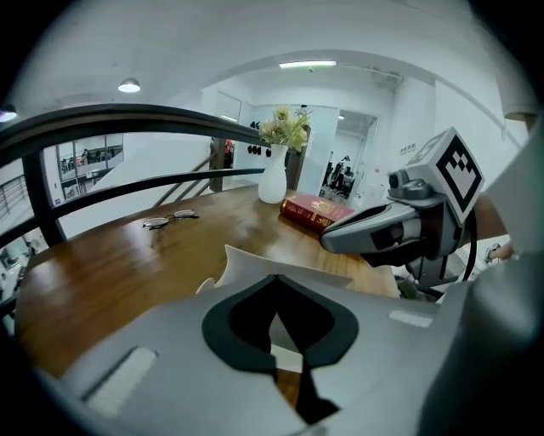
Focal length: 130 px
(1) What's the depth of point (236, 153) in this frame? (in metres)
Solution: Close to 3.483 m.
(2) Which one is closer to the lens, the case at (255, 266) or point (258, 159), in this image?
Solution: Should be the case at (255, 266).
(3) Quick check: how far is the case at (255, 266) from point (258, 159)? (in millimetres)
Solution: I get 3790 mm.
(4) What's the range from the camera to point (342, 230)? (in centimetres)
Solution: Maybe 12.6 cm.
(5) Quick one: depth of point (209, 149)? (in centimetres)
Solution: The depth is 181.5 cm.
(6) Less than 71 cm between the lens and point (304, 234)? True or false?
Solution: True
